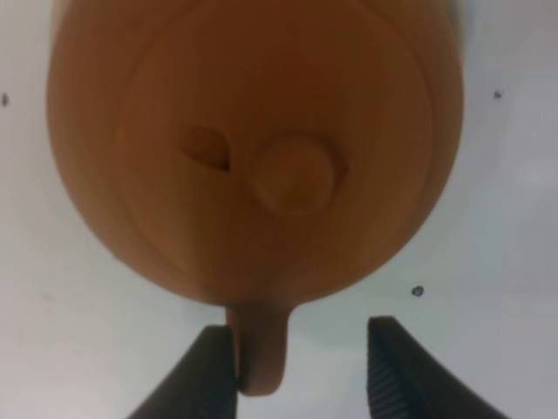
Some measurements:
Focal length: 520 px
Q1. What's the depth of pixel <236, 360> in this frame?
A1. 12.0 centimeters

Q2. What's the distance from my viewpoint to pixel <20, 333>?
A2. 17.9 centimeters

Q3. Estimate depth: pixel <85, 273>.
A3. 17.3 centimeters

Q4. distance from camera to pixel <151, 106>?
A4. 9.4 centimeters

